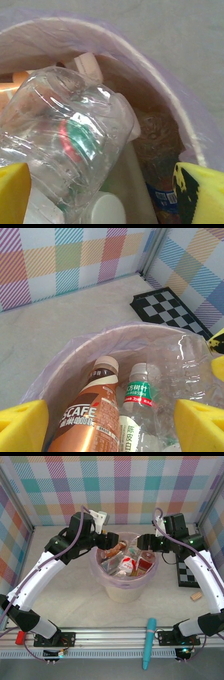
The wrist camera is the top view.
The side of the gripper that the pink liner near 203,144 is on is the right.
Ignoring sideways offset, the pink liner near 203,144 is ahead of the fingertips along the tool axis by 1.1 cm.
